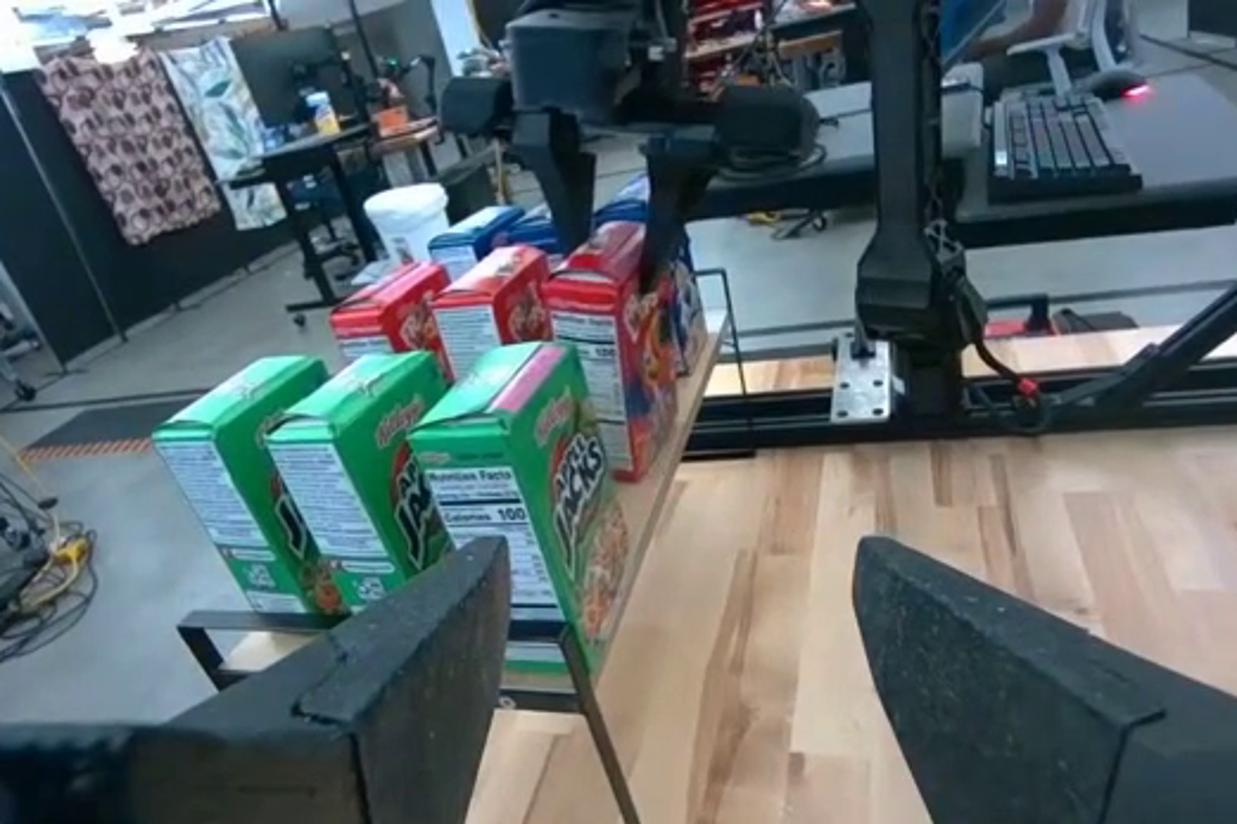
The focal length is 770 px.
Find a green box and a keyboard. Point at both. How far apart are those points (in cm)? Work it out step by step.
Green box: pixel (210, 438), depth ≈ 32.4 cm
Keyboard: pixel (1060, 153), depth ≈ 96.9 cm
Gap in the image plane ≈ 82.1 cm
Depth gap = 96.9 - 32.4 = 64.5 cm
Straight-line distance = √(gap in the image plane² + depth gap²) = √(82.1² + 64.5²) = 104.4 cm
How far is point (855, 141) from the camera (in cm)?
103.5
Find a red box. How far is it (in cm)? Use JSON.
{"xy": [490, 307], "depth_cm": 40.1}
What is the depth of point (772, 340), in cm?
294.9
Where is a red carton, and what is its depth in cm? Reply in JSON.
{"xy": [611, 321], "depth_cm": 36.4}
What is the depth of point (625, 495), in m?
0.41
